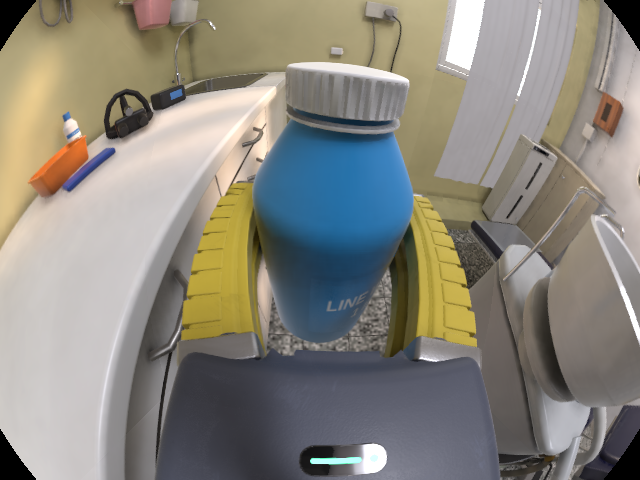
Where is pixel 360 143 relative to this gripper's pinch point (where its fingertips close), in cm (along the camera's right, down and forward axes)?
(0.9, -2.0, -7.0)

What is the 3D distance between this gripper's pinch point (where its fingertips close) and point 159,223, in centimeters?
17.1

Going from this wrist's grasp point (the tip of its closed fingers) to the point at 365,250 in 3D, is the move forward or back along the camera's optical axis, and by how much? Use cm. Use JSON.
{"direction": "back", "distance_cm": 5.4}

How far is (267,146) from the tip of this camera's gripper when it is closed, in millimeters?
707

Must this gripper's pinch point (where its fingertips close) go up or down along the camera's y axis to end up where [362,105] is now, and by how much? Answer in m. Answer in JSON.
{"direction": "up", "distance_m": 0.029}

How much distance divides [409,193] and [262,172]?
69mm

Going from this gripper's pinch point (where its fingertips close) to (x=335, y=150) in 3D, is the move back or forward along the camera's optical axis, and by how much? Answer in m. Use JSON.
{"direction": "back", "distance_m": 0.070}

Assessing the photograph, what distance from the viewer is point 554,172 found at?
0.965 metres

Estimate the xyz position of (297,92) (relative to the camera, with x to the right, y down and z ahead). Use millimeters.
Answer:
(-8, -52, 66)

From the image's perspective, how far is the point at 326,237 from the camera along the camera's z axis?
0.283 feet

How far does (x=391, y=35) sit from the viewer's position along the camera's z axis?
2.503 feet

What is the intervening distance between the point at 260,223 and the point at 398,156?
0.230ft

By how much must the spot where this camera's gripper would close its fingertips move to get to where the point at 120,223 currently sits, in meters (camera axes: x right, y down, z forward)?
(-0.230, -0.003, 0.034)

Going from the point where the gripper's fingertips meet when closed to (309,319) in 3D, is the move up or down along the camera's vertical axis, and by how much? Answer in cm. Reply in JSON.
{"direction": "down", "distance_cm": 7.1}

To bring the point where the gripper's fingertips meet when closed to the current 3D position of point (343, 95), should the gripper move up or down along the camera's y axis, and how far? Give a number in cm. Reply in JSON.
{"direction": "up", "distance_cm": 3.1}

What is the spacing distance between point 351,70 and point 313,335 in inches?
7.24

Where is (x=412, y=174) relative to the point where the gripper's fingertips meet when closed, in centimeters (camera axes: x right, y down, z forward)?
(64.4, -44.5, 129.0)

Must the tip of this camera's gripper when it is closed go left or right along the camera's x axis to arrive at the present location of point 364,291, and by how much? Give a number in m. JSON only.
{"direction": "right", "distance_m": 0.020}

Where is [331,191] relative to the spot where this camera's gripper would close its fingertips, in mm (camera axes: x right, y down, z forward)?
(-2, -3, -65)

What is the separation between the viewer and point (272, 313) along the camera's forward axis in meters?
1.004
